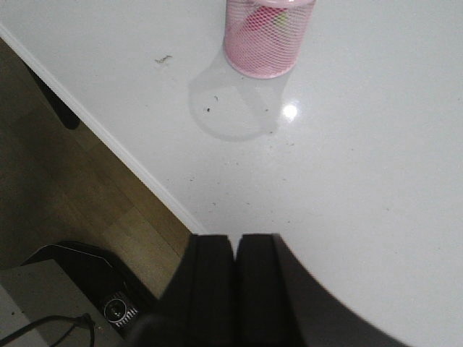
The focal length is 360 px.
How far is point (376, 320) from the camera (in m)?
0.284
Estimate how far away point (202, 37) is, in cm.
38.4
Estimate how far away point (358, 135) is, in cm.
34.8
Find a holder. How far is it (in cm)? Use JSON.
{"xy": [268, 37], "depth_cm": 31.2}
